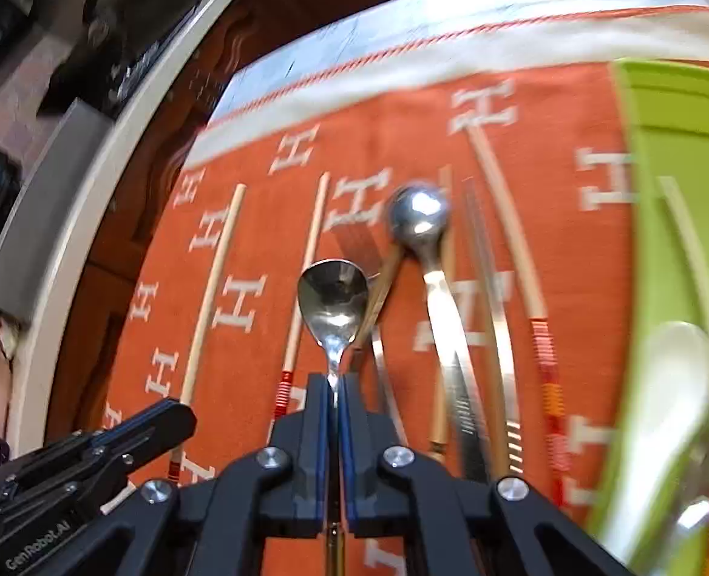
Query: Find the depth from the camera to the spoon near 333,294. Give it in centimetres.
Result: Roughly 14.4 cm.
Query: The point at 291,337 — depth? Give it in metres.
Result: The point at 291,337 sits about 0.238 m away.
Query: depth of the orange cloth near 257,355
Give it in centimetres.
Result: Roughly 25.4 cm.
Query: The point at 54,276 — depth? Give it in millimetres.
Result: 370 mm or so.
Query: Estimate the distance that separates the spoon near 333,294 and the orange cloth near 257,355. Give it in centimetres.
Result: It's about 13.3 cm.
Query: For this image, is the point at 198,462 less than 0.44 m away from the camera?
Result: yes
